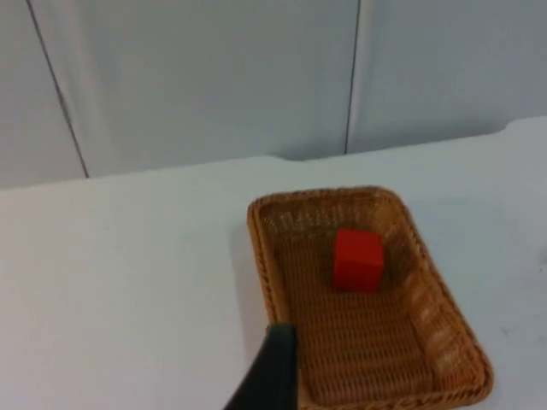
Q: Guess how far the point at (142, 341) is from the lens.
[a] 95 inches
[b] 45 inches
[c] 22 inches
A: [c] 22 inches
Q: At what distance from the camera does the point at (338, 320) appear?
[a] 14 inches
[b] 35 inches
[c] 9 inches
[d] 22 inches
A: [d] 22 inches
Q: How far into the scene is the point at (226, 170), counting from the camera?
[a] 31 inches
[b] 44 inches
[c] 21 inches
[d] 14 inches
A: [a] 31 inches
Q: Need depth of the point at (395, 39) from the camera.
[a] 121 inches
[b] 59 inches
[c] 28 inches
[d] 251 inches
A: [c] 28 inches
